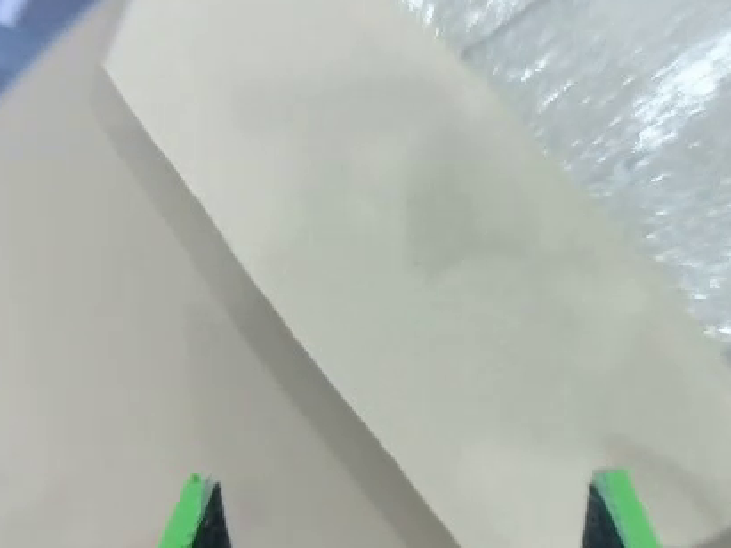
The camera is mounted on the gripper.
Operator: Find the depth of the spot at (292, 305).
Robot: About 265mm
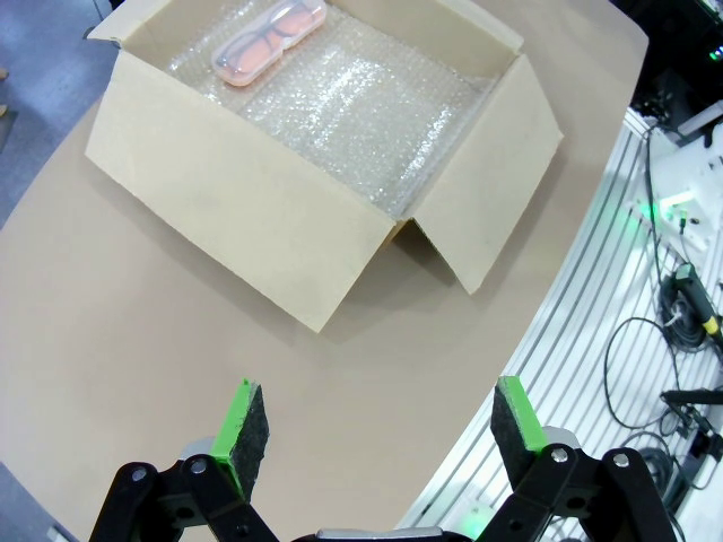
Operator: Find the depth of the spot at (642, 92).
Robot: About 1599mm
